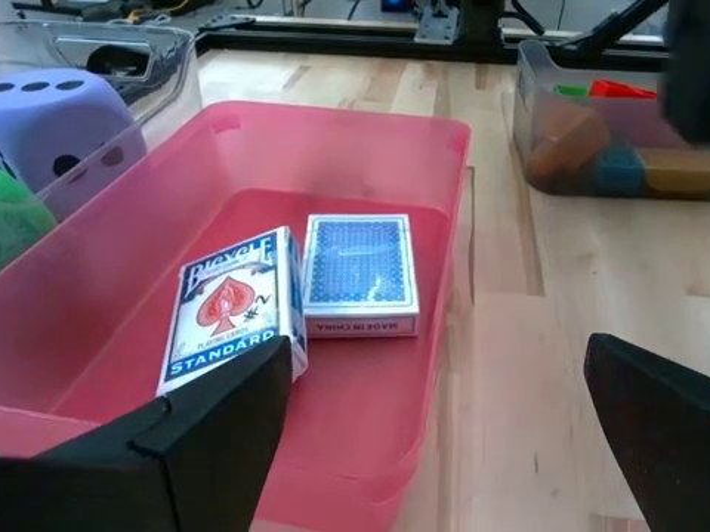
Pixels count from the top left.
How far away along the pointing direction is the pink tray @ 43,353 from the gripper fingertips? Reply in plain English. Only counting the approach direction, the pink tray @ 43,353 is forward of the fingertip plane by 0.094 metres.
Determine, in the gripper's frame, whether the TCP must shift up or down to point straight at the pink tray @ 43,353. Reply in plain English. In gripper coordinates, the vertical direction toward the pink tray @ 43,353 is down.
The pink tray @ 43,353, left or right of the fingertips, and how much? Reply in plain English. Centering the tool tip on the pink tray @ 43,353 calls for a sideways translation of 0.174 metres to the left.
